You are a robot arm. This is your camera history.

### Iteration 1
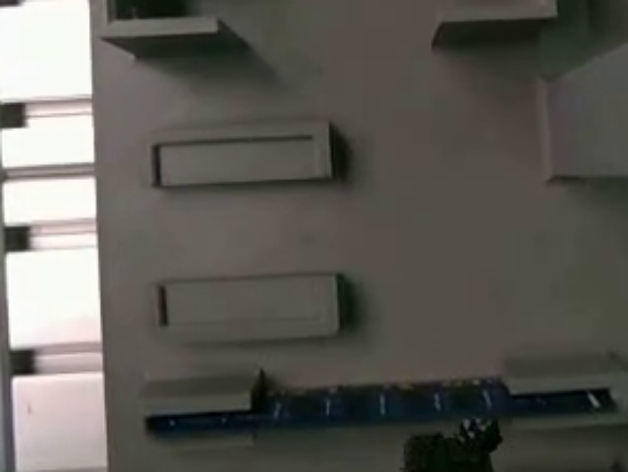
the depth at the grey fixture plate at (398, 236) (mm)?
267mm

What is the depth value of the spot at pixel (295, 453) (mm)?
275mm

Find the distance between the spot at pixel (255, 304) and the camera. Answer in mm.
262mm

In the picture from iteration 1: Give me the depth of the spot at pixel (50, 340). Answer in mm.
284mm

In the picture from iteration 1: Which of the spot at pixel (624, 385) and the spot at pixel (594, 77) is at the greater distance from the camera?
The spot at pixel (624, 385)


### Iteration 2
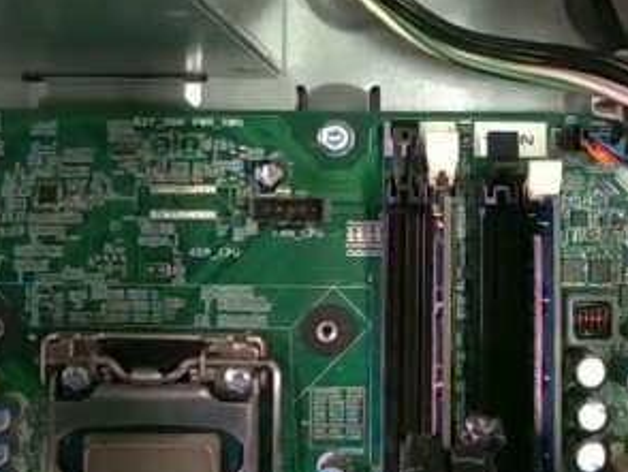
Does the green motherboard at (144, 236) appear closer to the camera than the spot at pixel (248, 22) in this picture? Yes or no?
No

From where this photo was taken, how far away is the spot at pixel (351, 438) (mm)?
196mm

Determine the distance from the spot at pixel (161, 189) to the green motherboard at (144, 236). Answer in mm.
11mm


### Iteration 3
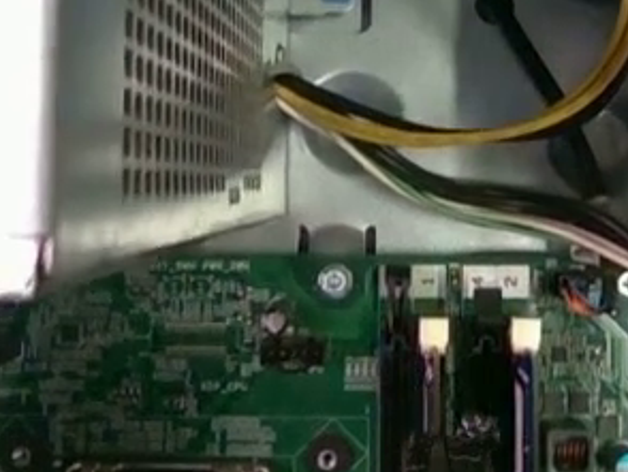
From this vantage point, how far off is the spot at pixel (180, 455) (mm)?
219mm

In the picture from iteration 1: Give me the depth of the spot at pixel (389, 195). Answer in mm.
266mm

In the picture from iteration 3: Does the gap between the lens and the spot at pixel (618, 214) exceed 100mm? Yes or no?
Yes

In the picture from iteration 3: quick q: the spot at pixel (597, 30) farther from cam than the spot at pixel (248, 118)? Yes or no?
Yes

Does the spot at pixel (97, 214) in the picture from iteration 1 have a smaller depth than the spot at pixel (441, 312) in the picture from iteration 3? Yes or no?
No

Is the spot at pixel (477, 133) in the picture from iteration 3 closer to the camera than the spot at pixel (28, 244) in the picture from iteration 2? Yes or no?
Yes

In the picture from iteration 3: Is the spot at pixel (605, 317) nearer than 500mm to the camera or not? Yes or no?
Yes

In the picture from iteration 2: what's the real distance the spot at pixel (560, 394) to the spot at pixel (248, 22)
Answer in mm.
101mm

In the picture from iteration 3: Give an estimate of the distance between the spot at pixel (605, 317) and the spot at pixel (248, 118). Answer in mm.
104mm

